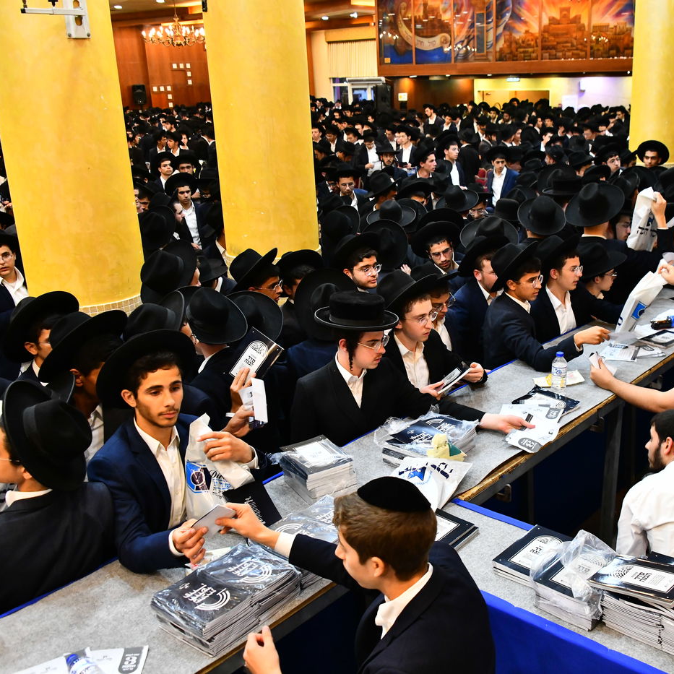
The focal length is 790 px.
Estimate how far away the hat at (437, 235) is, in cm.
475.0
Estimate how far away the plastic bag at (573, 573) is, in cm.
201.6
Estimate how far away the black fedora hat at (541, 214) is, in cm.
500.0
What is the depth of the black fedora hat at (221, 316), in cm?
310.0
